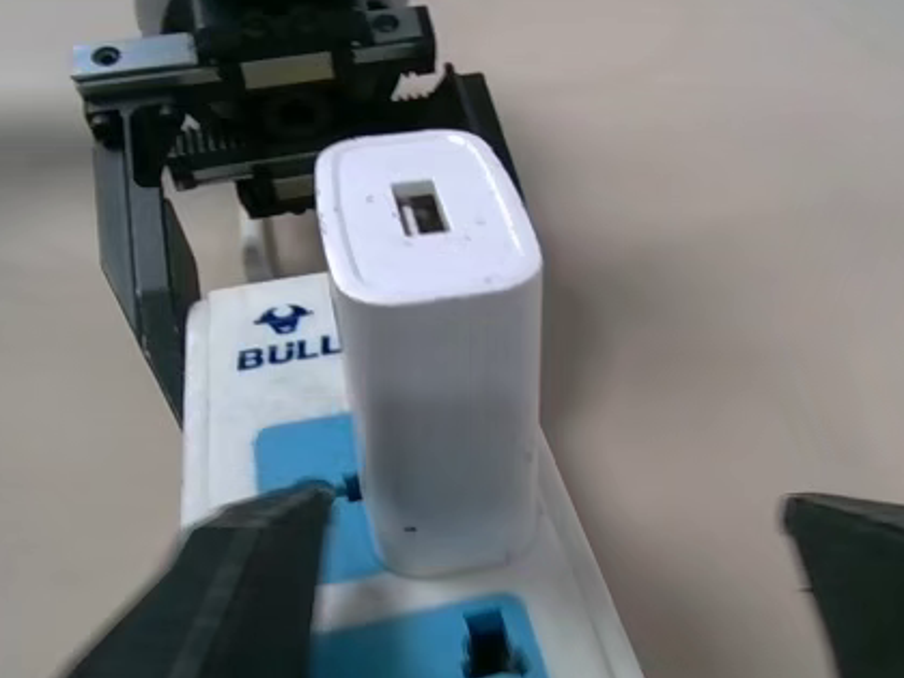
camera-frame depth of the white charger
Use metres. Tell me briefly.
Maybe 0.099 m.
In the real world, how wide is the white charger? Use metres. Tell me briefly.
Something like 0.023 m.
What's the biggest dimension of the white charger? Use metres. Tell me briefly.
0.062 m.
